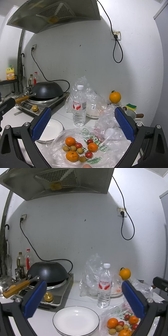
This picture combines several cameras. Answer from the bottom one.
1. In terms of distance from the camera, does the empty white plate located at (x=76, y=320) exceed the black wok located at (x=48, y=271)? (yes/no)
no
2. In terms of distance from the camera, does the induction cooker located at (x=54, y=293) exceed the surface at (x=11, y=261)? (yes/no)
no
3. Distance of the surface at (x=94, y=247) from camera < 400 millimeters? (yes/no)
no
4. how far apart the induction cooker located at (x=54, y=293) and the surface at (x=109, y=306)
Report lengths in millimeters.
around 290 millimeters
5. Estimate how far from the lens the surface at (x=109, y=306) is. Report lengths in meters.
around 0.395 meters
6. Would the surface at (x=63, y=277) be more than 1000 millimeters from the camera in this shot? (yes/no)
no
